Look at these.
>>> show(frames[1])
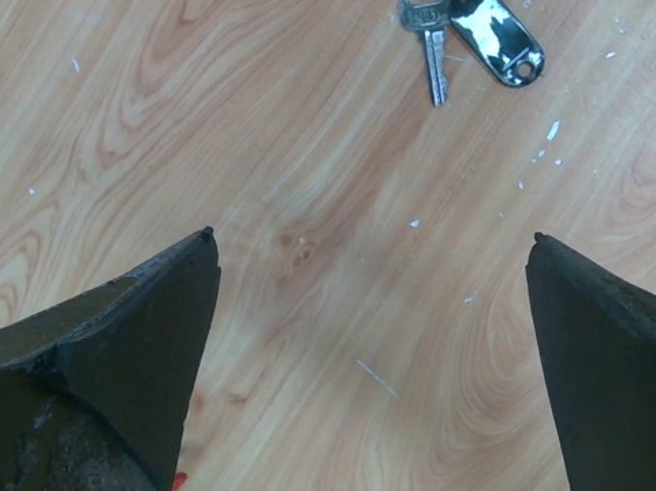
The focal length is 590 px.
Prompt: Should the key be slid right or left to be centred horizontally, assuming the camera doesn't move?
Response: left

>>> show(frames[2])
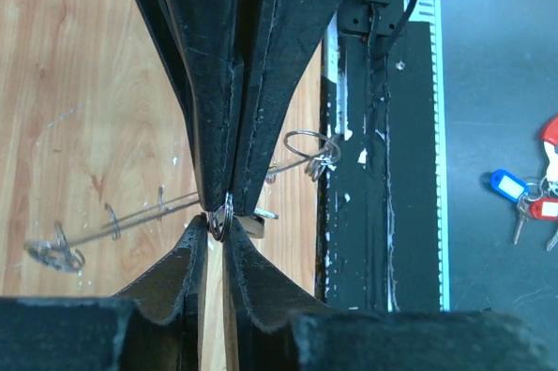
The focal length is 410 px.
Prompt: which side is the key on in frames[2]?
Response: right

